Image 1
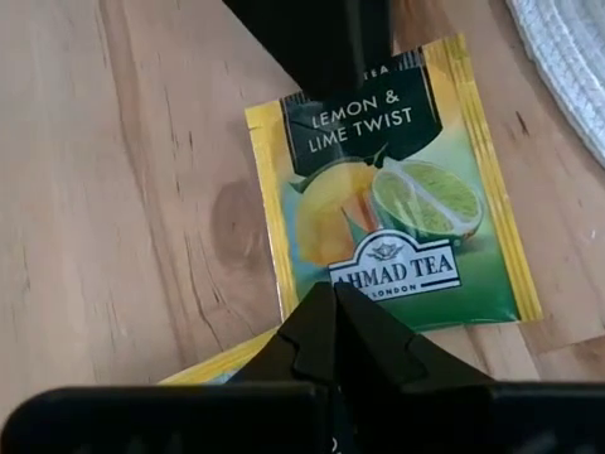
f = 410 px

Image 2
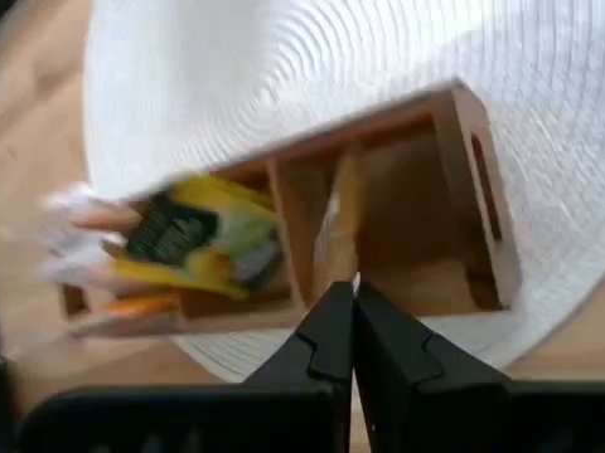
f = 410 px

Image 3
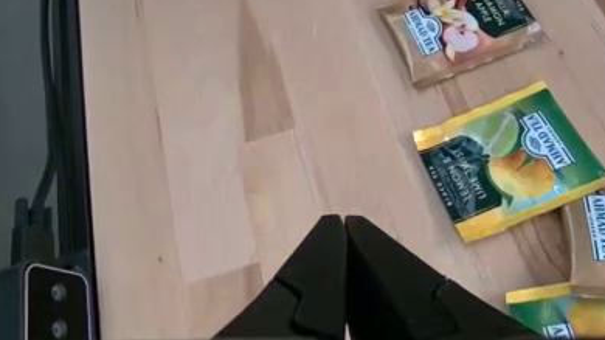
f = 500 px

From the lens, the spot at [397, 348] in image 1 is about seven centimetres away.
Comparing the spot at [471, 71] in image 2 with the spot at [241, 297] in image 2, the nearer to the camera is the spot at [471, 71] in image 2.
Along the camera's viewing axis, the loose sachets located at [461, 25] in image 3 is twenty-nine centimetres out.
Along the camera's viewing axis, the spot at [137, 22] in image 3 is thirty-five centimetres out.
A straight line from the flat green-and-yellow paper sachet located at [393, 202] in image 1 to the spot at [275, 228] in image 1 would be three centimetres long.
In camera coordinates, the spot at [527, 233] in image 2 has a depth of seventeen centimetres.
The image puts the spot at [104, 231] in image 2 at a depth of twenty centimetres.
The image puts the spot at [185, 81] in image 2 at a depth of twenty-seven centimetres.
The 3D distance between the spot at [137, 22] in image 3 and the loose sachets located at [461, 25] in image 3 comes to twenty-two centimetres.
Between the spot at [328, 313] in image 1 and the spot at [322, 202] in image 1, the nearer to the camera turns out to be the spot at [328, 313] in image 1.
